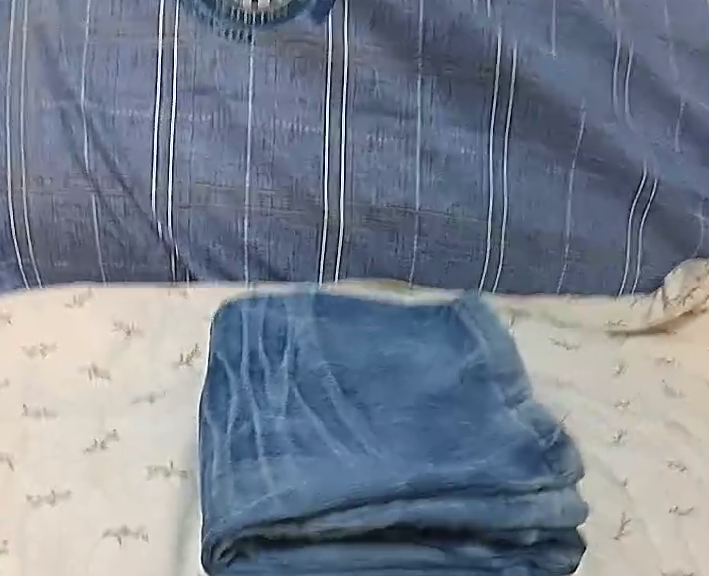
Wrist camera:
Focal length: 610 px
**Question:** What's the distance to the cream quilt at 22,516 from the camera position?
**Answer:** ~28 centimeters.

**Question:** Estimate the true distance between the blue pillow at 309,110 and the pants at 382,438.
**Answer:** ~36 centimeters.

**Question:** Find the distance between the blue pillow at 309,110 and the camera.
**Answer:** ~56 centimeters.

